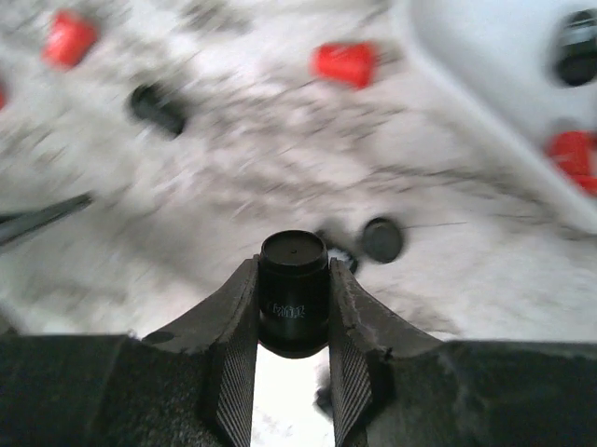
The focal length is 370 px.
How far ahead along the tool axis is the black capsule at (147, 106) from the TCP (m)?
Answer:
To be level with the black capsule at (147, 106), the gripper must still advance 0.184 m.
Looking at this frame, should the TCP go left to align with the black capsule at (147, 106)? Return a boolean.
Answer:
True
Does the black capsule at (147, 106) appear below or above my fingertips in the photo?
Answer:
In the photo, the black capsule at (147, 106) is above the fingertips.
